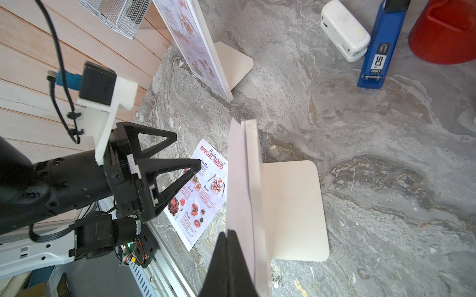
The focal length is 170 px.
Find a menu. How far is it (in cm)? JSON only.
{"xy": [195, 204], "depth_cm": 39.6}
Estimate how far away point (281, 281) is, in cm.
28.3
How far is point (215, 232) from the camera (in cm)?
35.9
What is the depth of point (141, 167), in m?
0.169
